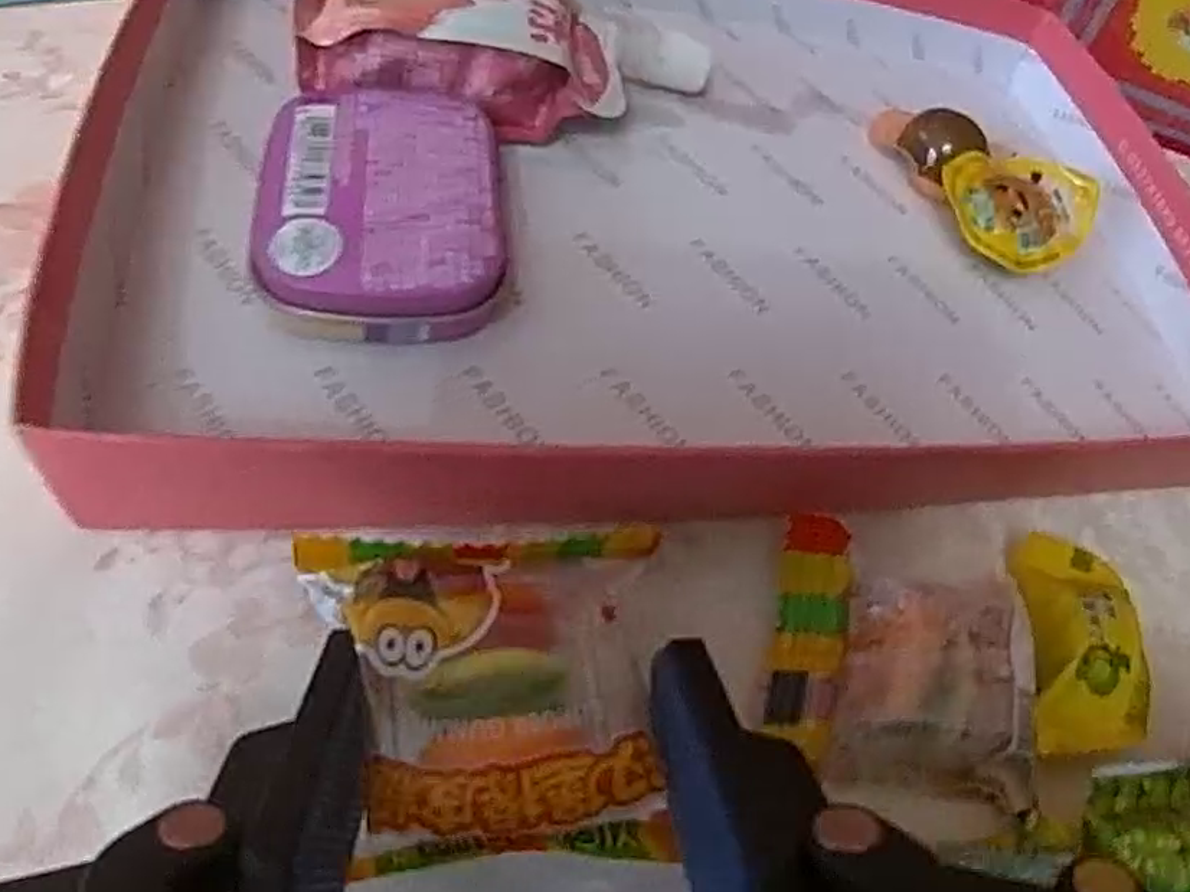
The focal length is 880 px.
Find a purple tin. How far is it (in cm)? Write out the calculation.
Location: (381, 212)
Edges: (254, 216), (502, 216)
Size in pixels = 502 - 254 = 248 px
Real size: about 4.6 cm
Distance = focal length * real size / size in pixels = 880 * 4.6 / 248 = 16.3 cm
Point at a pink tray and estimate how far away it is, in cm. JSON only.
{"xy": [741, 290], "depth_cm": 18.4}
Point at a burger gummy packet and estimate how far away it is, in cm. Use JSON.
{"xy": [500, 667], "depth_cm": 11.4}
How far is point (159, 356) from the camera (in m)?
0.15
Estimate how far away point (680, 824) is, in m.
0.10
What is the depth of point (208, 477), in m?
0.12
